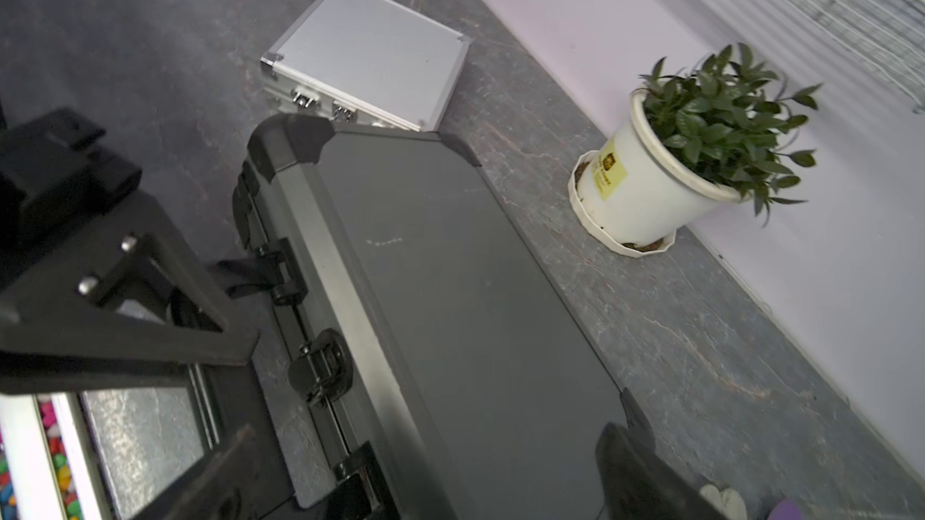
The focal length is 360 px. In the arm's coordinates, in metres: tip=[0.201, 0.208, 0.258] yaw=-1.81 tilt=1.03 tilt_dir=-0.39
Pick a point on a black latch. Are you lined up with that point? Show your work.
Black latch: at (360, 487)
Where the gripper would land if lowered straight down: (380, 461)
Gap right in the image ≈ -0.008 m
Gap up in the image ≈ -0.010 m
Image right, in the arm's axes = (cos(yaw), sin(yaw)) = (cos(-1.81), sin(-1.81)) = (-0.237, -0.972)
Image up, in the arm's axes = (-sin(yaw), cos(yaw)) = (0.972, -0.237)
Move = gap right * image right + gap up * image up = -0.008 * (-0.237, -0.972) + (-0.010) * (0.972, -0.237) = (-0.008, 0.010) m
New position = tip + move = (0.201, 0.208) + (-0.008, 0.010) = (0.193, 0.218) m
Length of the move = sqrt((-0.008)^2 + 0.010^2) = 0.013 m
Lined up (within 0.02 m)? 0.013 < 0.02, so yes
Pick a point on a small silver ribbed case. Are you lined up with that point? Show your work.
Small silver ribbed case: at (372, 72)
Where the gripper would land if lowered straight down: (380, 461)
Gap right in the image ≈ -0.029 m
Gap up in the image ≈ 0.381 m
Image right, in the arm's axes = (cos(yaw), sin(yaw)) = (cos(-1.81), sin(-1.81)) = (-0.237, -0.972)
Image up, in the arm's axes = (-sin(yaw), cos(yaw)) = (0.972, -0.237)
Move = gap right * image right + gap up * image up = -0.029 * (-0.237, -0.972) + 0.381 * (0.972, -0.237) = (0.377, -0.062) m
New position = tip + move = (0.201, 0.208) + (0.377, -0.062) = (0.578, 0.146) m
Length of the move = sqrt(0.377^2 + (-0.062)^2) = 0.382 m
Lined up (within 0.02 m)? 0.382 >= 0.02, so no
